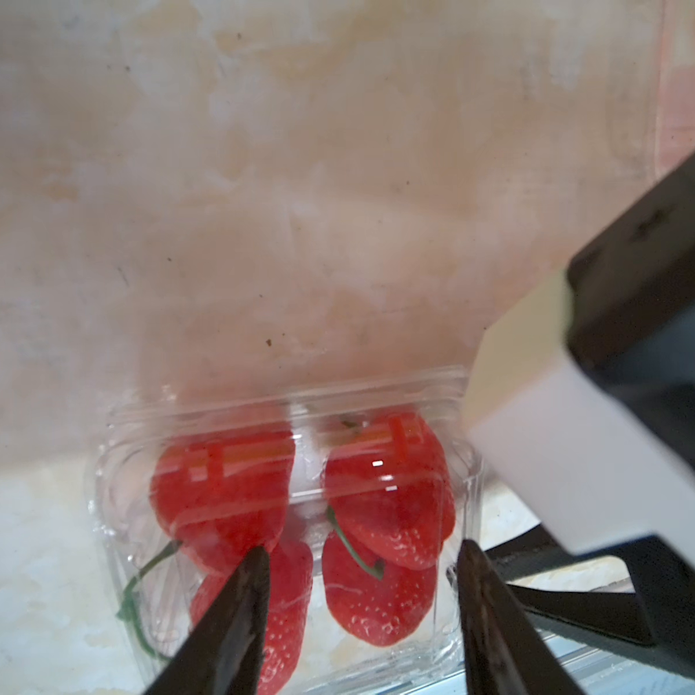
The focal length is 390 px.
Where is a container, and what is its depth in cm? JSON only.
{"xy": [319, 432], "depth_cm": 13.4}
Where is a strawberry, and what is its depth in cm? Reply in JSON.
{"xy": [281, 647], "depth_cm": 10.8}
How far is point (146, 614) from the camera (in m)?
0.138
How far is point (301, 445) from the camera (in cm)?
13.3
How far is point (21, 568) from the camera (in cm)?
12.2
